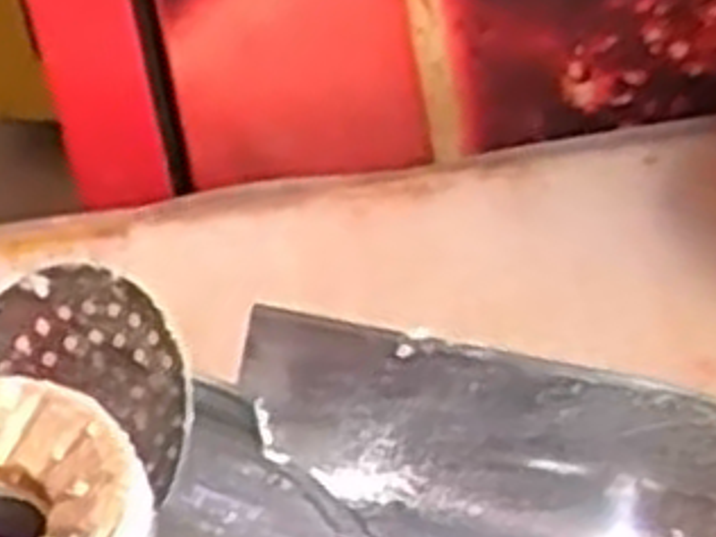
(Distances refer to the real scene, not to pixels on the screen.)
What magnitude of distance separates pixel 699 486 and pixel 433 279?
213 millimetres

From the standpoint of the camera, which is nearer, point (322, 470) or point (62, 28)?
point (322, 470)

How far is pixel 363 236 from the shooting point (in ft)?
2.61

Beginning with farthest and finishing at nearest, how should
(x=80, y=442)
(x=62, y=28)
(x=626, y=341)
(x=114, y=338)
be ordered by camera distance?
(x=62, y=28) → (x=626, y=341) → (x=114, y=338) → (x=80, y=442)

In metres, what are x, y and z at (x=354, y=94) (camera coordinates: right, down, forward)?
(-0.001, -0.092, 0.847)

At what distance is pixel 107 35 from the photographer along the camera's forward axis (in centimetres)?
83.4

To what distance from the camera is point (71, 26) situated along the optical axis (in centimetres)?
83.6

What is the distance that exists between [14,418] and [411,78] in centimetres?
38.9

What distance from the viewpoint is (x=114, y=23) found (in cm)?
82.9

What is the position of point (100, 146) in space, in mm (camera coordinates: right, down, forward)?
(-137, -65, 870)

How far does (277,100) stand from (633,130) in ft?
0.62

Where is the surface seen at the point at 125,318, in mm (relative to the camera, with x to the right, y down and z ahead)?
(-85, 19, 589)

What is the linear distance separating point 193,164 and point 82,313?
27.8cm

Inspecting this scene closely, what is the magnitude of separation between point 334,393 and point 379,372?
0.067ft

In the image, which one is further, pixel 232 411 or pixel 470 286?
pixel 470 286

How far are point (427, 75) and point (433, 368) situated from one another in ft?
0.88

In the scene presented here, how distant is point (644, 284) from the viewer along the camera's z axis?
2.431ft

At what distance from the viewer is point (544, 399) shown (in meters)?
0.61

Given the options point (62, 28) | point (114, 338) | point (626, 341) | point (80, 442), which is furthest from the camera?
point (62, 28)

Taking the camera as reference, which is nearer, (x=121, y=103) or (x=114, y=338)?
(x=114, y=338)

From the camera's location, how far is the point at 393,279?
0.78 meters

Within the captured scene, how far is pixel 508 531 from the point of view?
1.962 ft

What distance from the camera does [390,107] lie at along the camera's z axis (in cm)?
85.1
